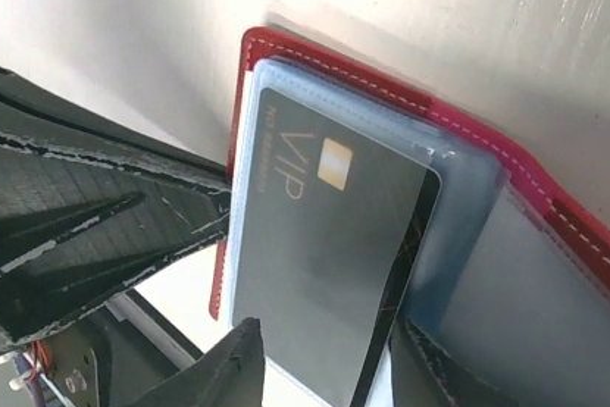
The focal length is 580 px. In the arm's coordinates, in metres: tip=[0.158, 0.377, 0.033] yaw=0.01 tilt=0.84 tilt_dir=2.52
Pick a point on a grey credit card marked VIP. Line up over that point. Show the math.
Grey credit card marked VIP: at (329, 259)
Going straight down, the gripper lands at: (349, 309)
Error right in the image: about -0.007 m
Error up in the image: about 0.014 m
Image right, in the arm's axes = (cos(yaw), sin(yaw)) = (cos(0.01), sin(0.01)) = (1.000, 0.010)
Image up, in the arm's axes = (-sin(yaw), cos(yaw)) = (-0.010, 1.000)
Move = error right * image right + error up * image up = -0.007 * (1.000, 0.010) + 0.014 * (-0.010, 1.000) = (-0.007, 0.014) m
Target = tip + move = (0.158, 0.377) + (-0.007, 0.014) = (0.151, 0.391) m
Distance to move = sqrt((-0.007)^2 + 0.014^2) = 0.016 m
Lined up to begin with (within 0.02 m)? 0.016 < 0.02, so yes
